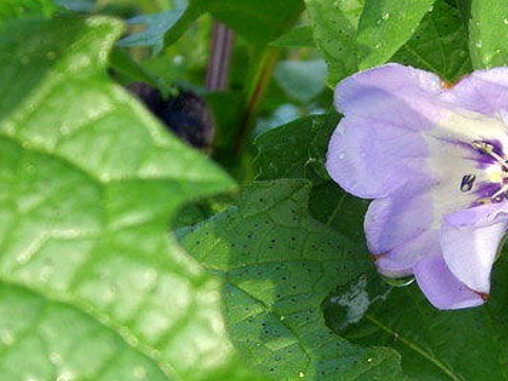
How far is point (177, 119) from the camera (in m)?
0.41
